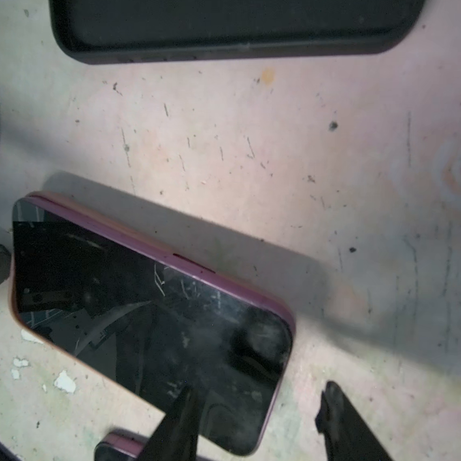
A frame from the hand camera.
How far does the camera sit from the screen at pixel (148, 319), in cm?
12.4
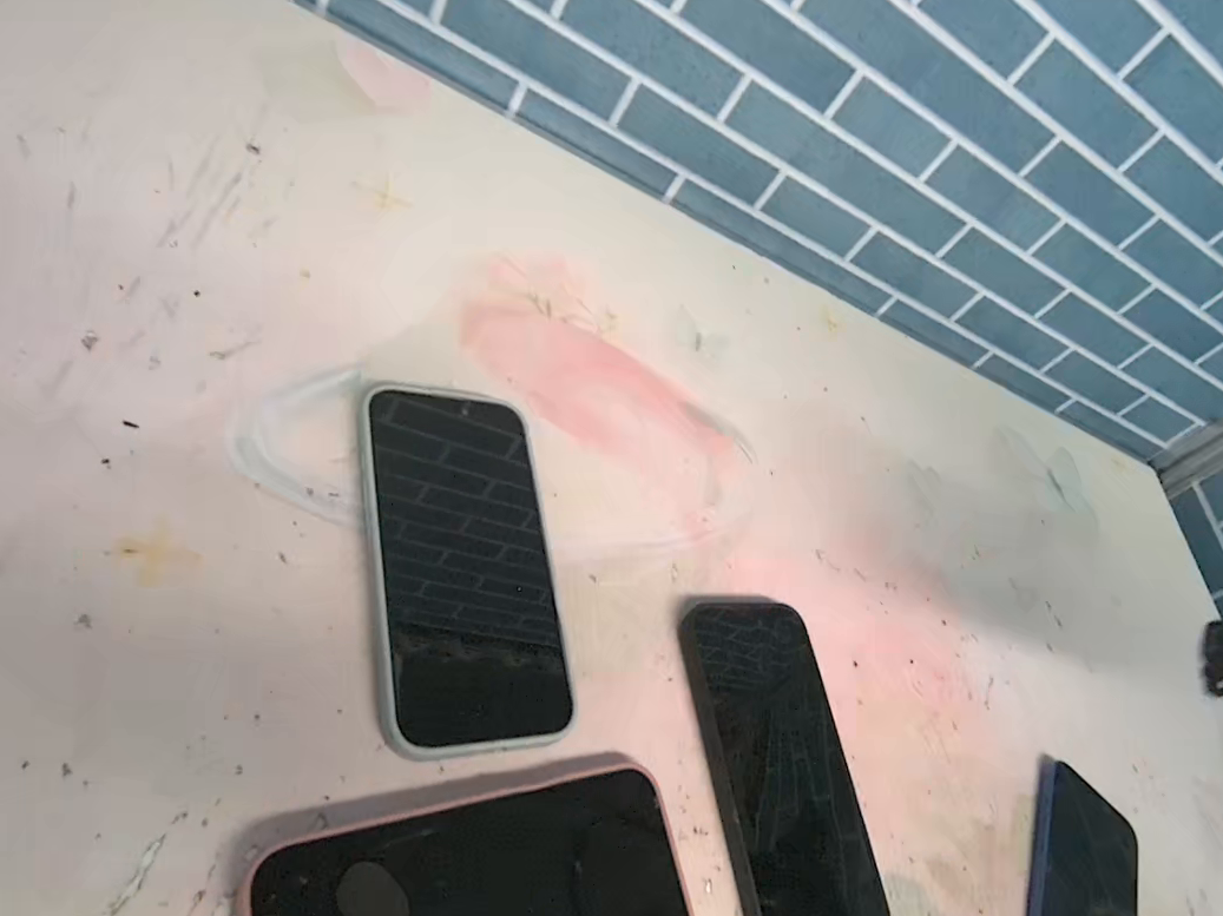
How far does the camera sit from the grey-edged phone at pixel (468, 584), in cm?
31.6
